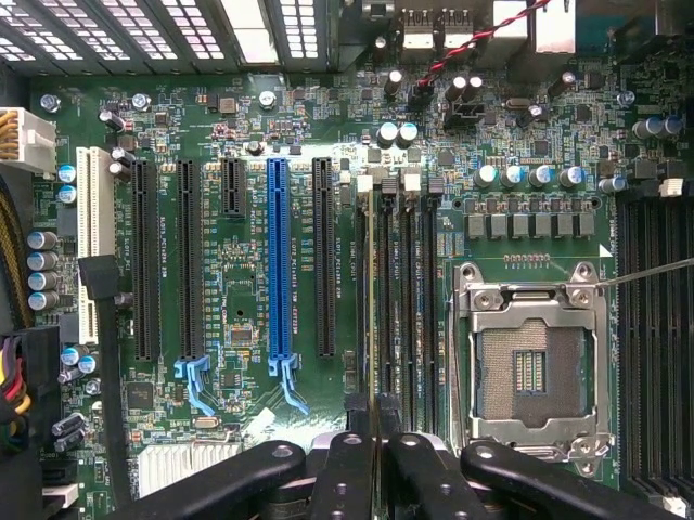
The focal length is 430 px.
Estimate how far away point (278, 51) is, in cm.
18.2
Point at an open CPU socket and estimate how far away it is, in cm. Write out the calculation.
Pixel: (528, 363)
Edge pixels: (469, 372), (608, 365)
Size in the image = √((608 - 469)² + (372 - 365)²) = 139 px
True size ≈ 6.7 cm
Depth = focal length · true size / size in the image = 430 · 6.7 / 139 = 20.7 cm
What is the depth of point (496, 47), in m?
0.183
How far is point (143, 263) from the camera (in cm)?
19.4
